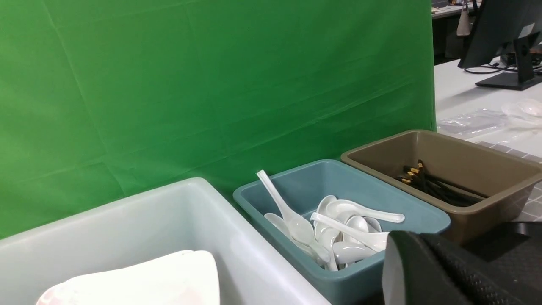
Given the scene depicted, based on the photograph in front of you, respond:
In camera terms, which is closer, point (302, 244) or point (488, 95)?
point (302, 244)

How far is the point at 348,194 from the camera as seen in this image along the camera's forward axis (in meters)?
0.747

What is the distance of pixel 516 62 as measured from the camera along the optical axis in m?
1.468

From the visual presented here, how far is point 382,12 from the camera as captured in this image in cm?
77.4

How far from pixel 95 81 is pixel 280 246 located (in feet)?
1.176

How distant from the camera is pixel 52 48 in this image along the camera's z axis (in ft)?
1.707

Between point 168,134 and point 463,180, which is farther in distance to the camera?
point 463,180

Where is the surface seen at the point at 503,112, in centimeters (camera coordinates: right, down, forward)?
(69.8, -13.6, 116.1)

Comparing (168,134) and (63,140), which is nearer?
(63,140)

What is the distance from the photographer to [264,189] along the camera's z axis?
28.63 inches

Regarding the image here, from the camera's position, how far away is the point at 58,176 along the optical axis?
56.9 centimetres

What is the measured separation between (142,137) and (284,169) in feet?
0.929

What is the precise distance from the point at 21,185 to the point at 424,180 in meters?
0.733

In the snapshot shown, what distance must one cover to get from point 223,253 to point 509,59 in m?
1.617

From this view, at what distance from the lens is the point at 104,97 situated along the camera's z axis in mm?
568

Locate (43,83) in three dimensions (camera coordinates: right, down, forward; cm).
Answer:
(-31.3, -10.1, 52.8)

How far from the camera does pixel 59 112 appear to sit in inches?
21.51

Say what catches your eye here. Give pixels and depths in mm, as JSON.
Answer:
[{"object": "monitor", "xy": [504, 38], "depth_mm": 1407}]
